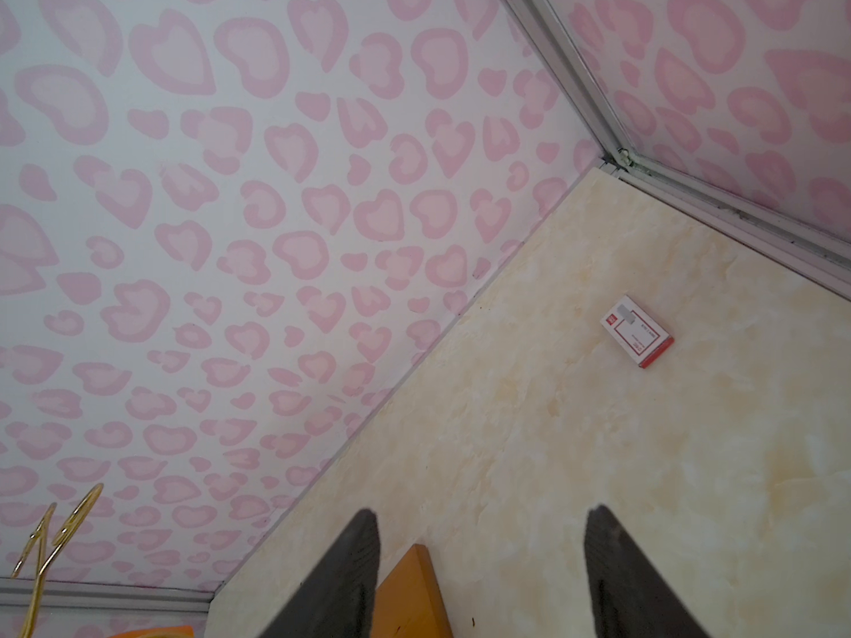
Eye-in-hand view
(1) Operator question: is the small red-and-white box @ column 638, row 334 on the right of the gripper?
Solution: Yes
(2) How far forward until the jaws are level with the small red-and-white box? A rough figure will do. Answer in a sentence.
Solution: Ignoring sideways offset, the small red-and-white box is ahead of the fingertips along the approach axis by 27 centimeters.
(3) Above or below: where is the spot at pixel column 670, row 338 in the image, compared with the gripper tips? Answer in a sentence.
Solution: In the image, the spot at pixel column 670, row 338 is above the gripper tips.
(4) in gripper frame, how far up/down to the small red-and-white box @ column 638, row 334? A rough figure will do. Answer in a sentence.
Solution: In the tool frame, the vertical correction needed to align with the small red-and-white box @ column 638, row 334 is 10 centimeters down.
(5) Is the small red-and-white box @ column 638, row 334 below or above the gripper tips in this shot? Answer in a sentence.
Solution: The small red-and-white box @ column 638, row 334 appears above the gripper tips in the shot.
